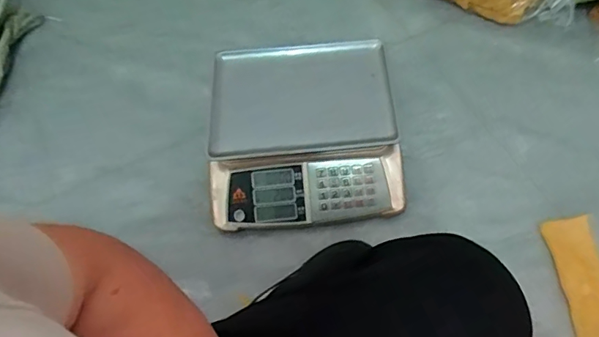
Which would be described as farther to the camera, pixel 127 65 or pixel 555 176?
pixel 127 65

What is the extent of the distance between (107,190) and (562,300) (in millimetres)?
850

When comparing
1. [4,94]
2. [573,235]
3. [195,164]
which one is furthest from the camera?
[4,94]

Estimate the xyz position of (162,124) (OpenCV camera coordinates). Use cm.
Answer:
(-28.4, -9.6, 102.4)

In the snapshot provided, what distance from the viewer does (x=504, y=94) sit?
93.4cm

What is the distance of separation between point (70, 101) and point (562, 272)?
1065 mm

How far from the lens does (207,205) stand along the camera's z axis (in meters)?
0.90

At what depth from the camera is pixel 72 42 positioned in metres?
1.19

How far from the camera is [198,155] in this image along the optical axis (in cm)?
94.2

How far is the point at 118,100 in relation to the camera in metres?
1.10

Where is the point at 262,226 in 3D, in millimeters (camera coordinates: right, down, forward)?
(-62, 102, 844)

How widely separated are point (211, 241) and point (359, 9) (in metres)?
0.64

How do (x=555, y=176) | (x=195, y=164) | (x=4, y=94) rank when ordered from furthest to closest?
1. (x=4, y=94)
2. (x=195, y=164)
3. (x=555, y=176)

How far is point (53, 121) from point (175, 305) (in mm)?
899

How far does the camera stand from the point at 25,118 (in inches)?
42.96

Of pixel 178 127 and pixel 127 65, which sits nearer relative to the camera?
pixel 178 127

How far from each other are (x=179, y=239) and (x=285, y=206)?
20.3cm

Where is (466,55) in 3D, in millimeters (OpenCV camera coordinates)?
(379, -256, 999)

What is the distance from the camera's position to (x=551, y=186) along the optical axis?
809 mm

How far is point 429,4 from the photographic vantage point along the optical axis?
1.08 meters

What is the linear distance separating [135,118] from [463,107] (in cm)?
70.7

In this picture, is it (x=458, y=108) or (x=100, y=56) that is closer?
(x=458, y=108)

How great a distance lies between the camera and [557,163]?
835 millimetres
